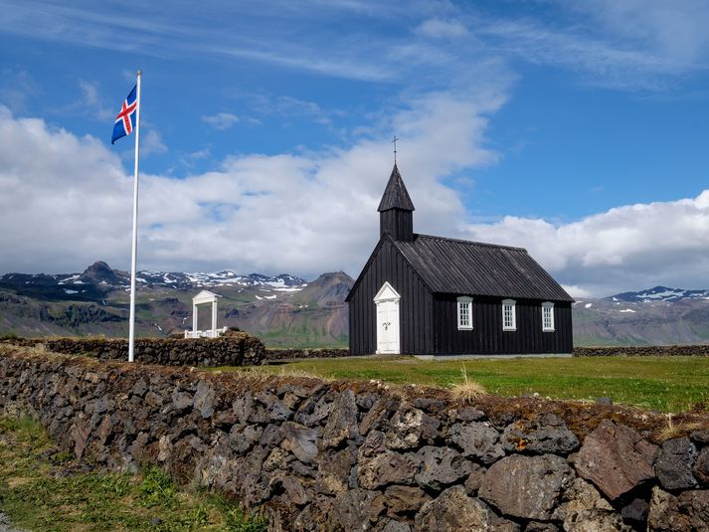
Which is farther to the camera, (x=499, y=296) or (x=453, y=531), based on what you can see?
(x=499, y=296)

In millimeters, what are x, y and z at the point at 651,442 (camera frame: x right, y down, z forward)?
(2442, 1446, 5359)

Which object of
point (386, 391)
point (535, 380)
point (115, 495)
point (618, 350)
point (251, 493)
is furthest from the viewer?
point (618, 350)

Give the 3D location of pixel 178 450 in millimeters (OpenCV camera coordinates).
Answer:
(-3093, 3251, 11469)

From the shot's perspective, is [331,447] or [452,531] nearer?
[452,531]

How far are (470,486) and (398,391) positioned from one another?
1.48m

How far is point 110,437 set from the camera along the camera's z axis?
13.4 m

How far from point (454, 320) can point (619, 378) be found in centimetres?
2116

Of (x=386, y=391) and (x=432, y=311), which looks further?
(x=432, y=311)

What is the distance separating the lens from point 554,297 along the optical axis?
45000 mm

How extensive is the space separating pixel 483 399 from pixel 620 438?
1585 millimetres

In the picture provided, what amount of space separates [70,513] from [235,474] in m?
2.92

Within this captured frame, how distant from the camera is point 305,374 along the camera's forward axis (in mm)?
10266

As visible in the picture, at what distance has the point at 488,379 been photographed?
1666 centimetres

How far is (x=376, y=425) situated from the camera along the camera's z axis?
7723mm

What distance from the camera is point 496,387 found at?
1353cm

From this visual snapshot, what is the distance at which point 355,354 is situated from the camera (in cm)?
4231

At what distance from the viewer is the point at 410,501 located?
7.18 metres

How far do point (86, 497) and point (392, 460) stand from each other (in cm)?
671

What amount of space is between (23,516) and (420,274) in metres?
29.3

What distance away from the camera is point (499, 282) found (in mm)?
42688

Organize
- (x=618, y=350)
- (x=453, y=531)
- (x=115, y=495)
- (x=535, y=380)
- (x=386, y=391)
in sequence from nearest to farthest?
(x=453, y=531) < (x=386, y=391) < (x=115, y=495) < (x=535, y=380) < (x=618, y=350)

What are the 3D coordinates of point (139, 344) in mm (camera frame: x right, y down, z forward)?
(-9093, 3326, 27625)
